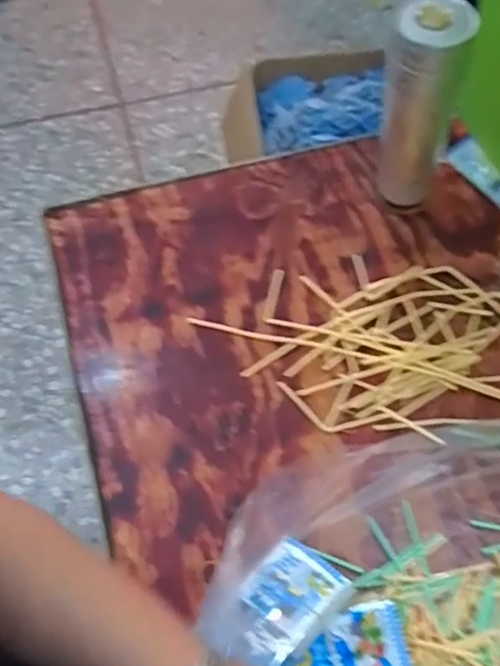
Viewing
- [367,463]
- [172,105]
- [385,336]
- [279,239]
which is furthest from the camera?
[172,105]

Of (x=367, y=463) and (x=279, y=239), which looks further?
(x=279, y=239)

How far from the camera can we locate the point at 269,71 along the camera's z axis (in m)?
1.137

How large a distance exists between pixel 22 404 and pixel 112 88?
2.957ft

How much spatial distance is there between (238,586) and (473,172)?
1.650 ft

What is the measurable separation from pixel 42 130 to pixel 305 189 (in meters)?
1.174

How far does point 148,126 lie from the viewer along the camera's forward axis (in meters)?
1.656

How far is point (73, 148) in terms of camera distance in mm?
1646

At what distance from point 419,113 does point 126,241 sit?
32.1 centimetres

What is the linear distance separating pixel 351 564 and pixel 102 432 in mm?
256

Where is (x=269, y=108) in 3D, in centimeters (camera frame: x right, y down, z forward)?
(4.1, -38.0, 115.6)

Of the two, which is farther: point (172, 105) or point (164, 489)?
point (172, 105)

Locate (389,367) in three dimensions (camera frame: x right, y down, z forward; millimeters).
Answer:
(129, 33, 547)

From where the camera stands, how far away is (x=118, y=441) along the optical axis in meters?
0.552

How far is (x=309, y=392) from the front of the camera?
21.95 inches

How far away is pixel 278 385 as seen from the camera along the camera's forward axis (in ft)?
1.863

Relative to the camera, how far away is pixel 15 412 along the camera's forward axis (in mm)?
1284

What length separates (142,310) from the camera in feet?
2.079

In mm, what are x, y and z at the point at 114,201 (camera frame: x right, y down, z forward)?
(-142, -134, 711)

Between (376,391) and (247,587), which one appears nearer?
(247,587)

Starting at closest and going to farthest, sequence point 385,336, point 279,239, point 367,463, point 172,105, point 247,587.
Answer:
1. point 247,587
2. point 367,463
3. point 385,336
4. point 279,239
5. point 172,105

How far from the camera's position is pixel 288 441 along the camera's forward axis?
53.4 cm

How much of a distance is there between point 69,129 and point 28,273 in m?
0.426
